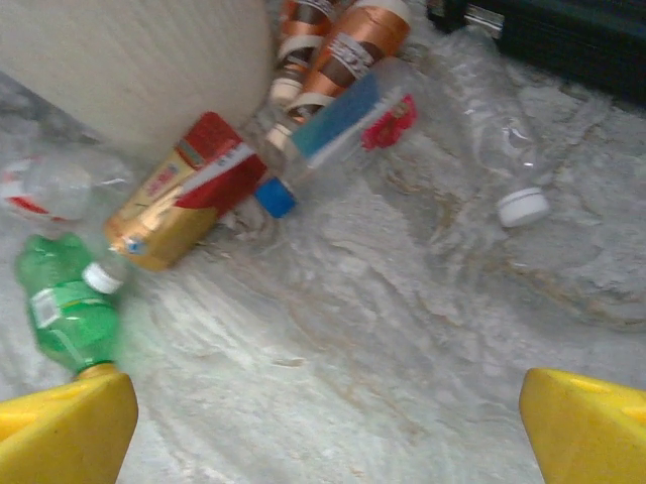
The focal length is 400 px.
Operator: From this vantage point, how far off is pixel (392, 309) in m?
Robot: about 0.303 meters
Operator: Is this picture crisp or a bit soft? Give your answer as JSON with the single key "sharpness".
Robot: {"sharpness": "a bit soft"}
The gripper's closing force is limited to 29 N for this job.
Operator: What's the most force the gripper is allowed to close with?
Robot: 29 N
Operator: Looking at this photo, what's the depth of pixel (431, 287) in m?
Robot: about 0.300 meters
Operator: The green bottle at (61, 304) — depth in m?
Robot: about 0.321 meters
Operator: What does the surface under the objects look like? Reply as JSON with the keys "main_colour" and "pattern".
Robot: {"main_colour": "grey", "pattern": "marbled veins"}
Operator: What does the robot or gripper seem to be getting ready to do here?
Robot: It seems to be getting ready to pick up the bottles and other containers lying around.
